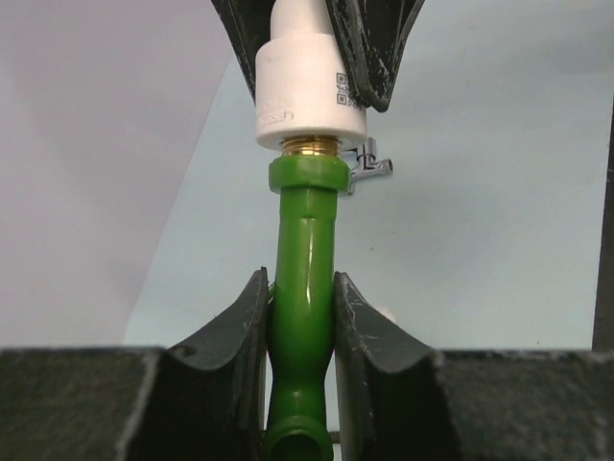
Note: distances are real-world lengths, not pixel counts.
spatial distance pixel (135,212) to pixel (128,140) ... 13.3cm
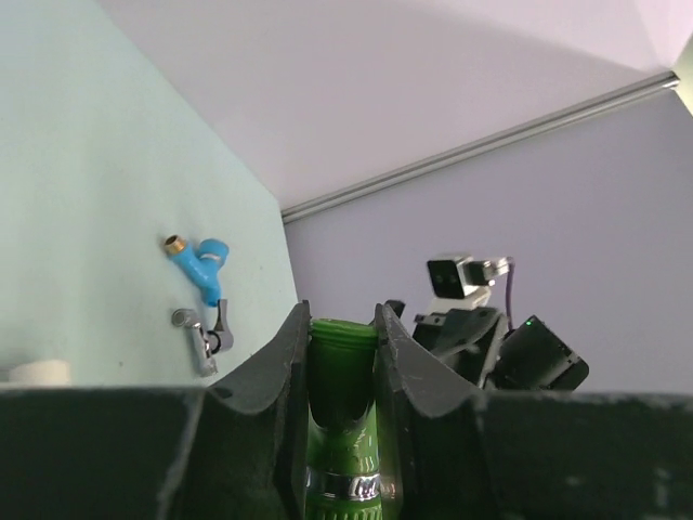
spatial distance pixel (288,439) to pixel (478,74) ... 86.2cm
